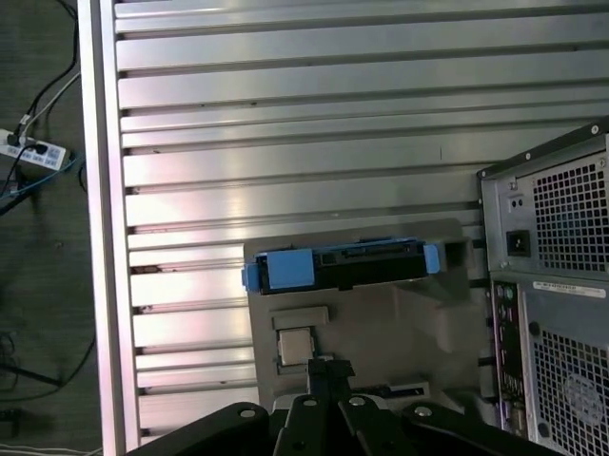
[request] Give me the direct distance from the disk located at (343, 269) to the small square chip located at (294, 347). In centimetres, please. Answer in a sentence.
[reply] The straight-line distance between the disk located at (343, 269) and the small square chip located at (294, 347) is 16.3 centimeters.
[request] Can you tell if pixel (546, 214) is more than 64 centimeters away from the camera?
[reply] nope
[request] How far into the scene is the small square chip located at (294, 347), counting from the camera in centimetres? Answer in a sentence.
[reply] The small square chip located at (294, 347) sits 35.7 centimeters from the camera.
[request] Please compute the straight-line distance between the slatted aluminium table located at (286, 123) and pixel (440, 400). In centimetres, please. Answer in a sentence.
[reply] distance from the slatted aluminium table located at (286, 123) to pixel (440, 400) is roughly 31.4 centimeters
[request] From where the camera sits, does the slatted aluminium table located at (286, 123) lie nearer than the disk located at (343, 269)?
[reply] nope
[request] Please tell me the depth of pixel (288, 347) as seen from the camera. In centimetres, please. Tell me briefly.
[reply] Pixel (288, 347) lies at roughly 35.7 centimeters from the camera.
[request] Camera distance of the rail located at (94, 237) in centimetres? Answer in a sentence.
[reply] Looking through the camera, the rail located at (94, 237) is about 37.3 centimeters away.
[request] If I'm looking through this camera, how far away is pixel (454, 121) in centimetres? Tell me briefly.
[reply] Pixel (454, 121) appears at a camera distance of 38.7 centimeters.
